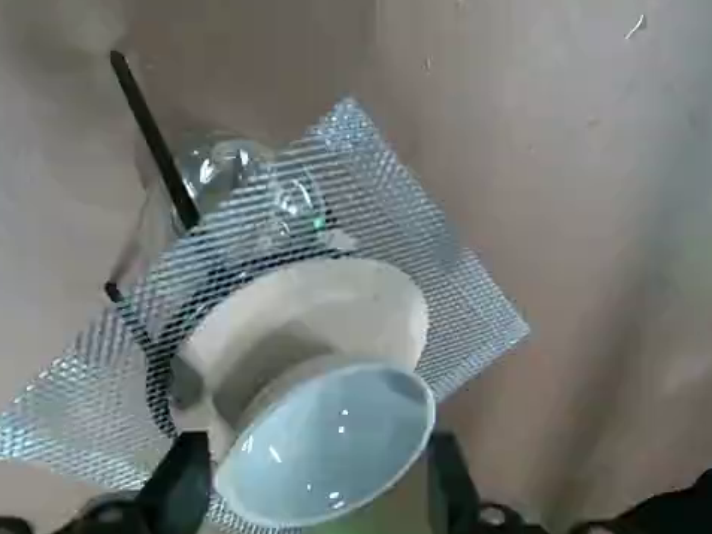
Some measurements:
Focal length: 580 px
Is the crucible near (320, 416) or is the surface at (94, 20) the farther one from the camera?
The surface at (94, 20)
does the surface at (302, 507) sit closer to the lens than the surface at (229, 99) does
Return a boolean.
True
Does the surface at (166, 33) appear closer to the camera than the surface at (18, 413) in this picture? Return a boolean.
False
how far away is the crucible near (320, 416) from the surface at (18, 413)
~7.4 centimetres
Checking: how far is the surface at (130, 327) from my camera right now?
~14.5 centimetres
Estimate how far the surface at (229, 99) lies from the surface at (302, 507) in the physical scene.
~16.9 centimetres
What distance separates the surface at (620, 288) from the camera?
~47.6 centimetres
